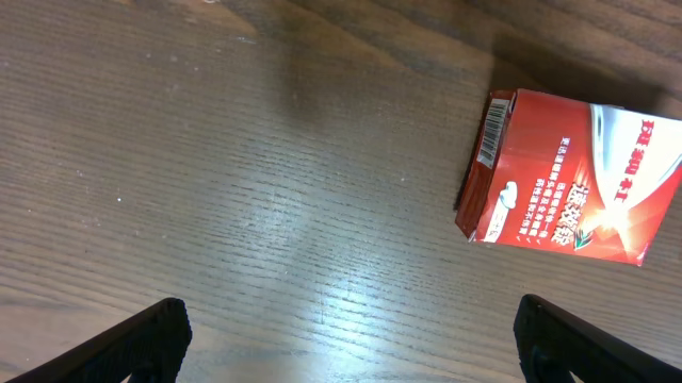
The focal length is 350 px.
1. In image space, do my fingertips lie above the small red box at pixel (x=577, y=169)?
No.
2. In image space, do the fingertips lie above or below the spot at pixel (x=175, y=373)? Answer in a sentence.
The fingertips appear above the spot at pixel (x=175, y=373) in the image.
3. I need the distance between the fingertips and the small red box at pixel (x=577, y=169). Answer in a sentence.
It measures 4.9 inches.
